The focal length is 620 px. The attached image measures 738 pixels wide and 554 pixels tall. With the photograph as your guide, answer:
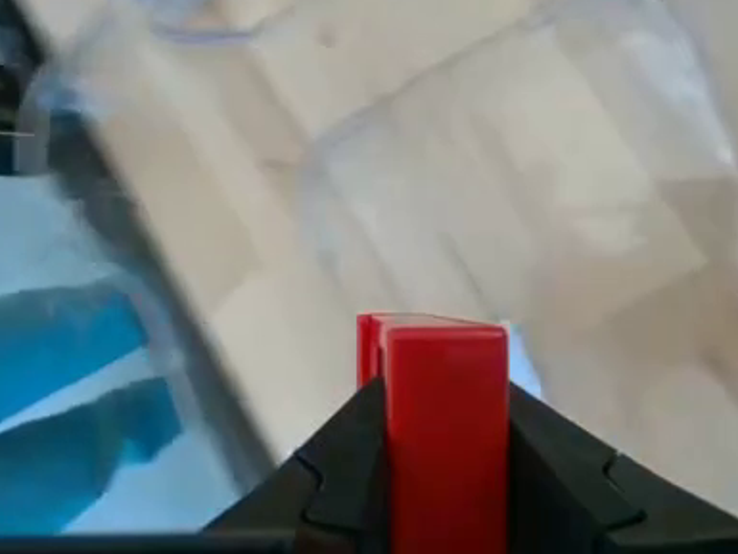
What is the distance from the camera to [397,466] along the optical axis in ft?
0.264

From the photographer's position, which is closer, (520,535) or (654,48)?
(520,535)

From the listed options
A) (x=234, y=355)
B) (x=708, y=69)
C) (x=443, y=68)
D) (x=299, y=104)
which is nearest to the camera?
(x=708, y=69)

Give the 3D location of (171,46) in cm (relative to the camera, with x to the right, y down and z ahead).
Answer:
(-8.6, -10.0, 27.7)

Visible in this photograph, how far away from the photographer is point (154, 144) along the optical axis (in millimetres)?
287

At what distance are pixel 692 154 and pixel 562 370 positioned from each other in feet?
0.263

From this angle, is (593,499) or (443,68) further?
(443,68)

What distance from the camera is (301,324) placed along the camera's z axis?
258 millimetres

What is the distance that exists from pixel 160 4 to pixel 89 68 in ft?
0.172

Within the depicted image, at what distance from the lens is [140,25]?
0.284m

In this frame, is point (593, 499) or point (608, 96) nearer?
point (593, 499)

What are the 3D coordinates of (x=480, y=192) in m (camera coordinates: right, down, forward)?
(0.039, -0.030, 0.220)

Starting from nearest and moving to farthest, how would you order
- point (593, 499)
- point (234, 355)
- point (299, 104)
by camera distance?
point (593, 499) → point (299, 104) → point (234, 355)

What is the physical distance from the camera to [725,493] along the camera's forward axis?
0.190 metres

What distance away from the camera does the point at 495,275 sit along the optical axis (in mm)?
219

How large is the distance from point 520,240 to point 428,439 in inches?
5.72

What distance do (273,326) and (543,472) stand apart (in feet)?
0.661

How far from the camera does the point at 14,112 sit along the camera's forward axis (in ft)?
0.934

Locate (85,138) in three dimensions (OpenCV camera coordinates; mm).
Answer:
(-136, -66, 304)

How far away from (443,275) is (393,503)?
15.3 cm

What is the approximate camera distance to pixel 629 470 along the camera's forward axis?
0.069 m

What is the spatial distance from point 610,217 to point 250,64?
155 millimetres

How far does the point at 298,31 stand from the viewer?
0.812ft
